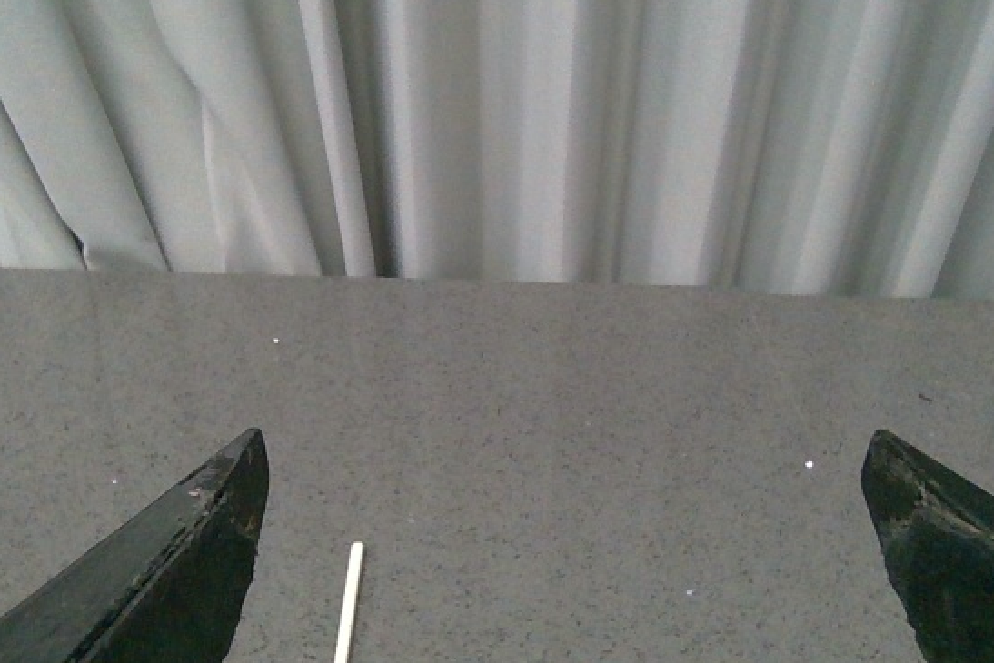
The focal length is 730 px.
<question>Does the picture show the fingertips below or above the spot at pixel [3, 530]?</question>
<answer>above</answer>
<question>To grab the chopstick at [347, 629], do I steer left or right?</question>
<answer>left</answer>
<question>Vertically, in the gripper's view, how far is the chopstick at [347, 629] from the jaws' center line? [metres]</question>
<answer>down by 0.284 metres</answer>
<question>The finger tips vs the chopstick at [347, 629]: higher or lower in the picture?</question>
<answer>higher</answer>
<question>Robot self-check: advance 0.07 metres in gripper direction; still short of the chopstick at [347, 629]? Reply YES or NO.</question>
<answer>YES</answer>
